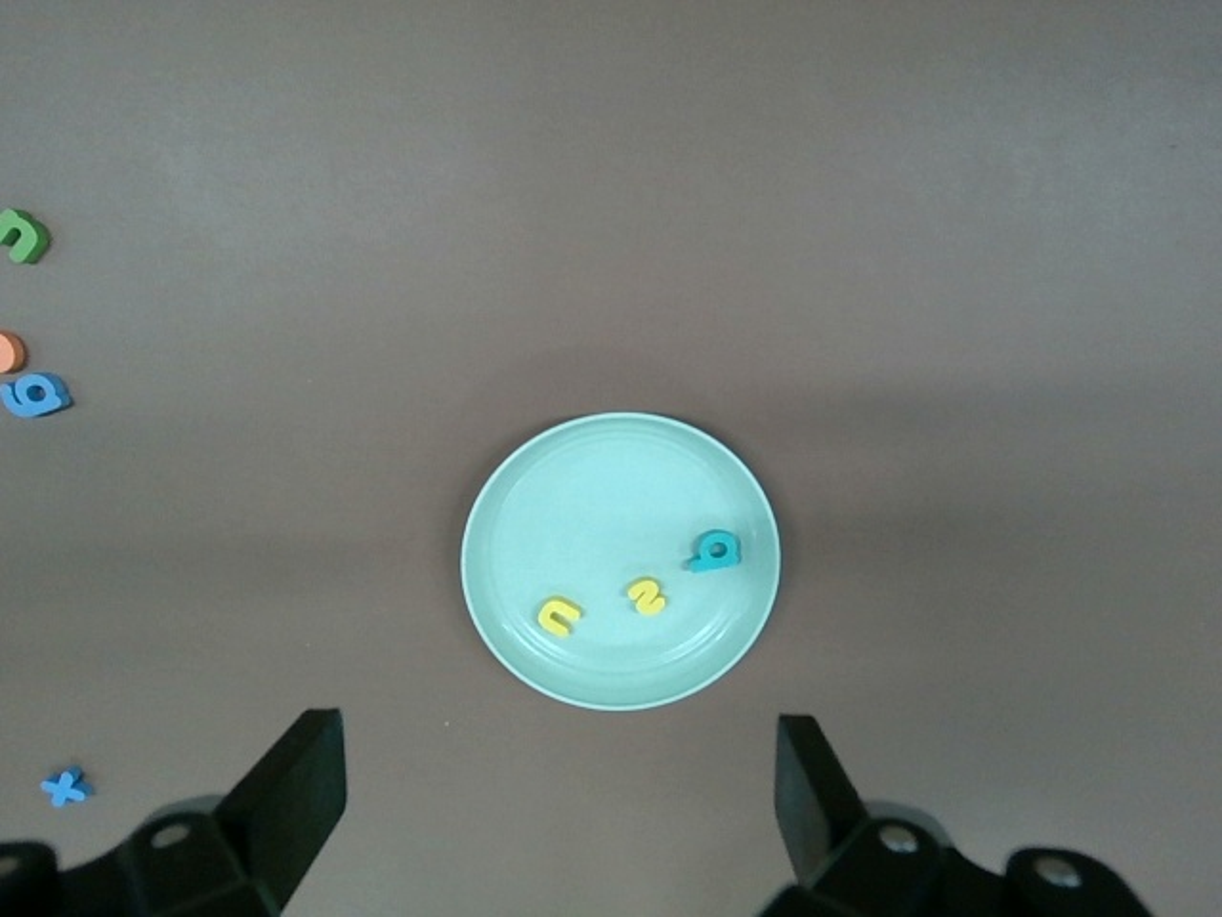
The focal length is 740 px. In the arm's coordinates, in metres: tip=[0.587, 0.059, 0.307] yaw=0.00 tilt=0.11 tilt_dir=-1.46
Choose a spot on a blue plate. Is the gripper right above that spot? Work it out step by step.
Blue plate: at (604, 505)
Going straight down, the gripper lands at: (586, 451)
Offset right in the image ≈ 0.011 m
Offset up in the image ≈ -0.036 m
Image right, in the arm's axes = (cos(yaw), sin(yaw)) = (cos(0.00), sin(0.00)) = (1.000, 0.000)
Image up, in the arm's axes = (-sin(yaw), cos(yaw)) = (0.000, 1.000)
Move = offset right × image right + offset up × image up = 0.011 × (1.000, 0.000) + (-0.036) × (0.000, 1.000) = (0.011, -0.036) m
New position = tip + move = (0.587, 0.059) + (0.011, -0.036) = (0.598, 0.023) m
Distance to move = √(0.011² + (-0.036)²) = 0.038 m
Lined up (within 0.02 m)? 0.038 ≥ 0.02, so no
